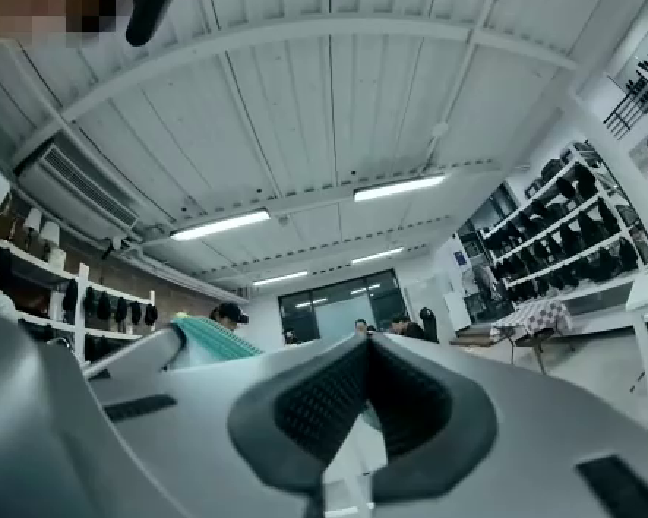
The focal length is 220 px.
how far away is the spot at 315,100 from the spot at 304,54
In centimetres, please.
My estimate is 41.1 cm.
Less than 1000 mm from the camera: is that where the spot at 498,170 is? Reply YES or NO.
NO.
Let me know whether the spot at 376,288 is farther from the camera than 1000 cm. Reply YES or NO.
NO.
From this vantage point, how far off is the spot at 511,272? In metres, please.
That's 2.491 m.
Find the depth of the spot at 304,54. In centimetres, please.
It's about 123.0 cm away.
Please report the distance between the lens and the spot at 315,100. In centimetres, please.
It's 161.3 cm away.
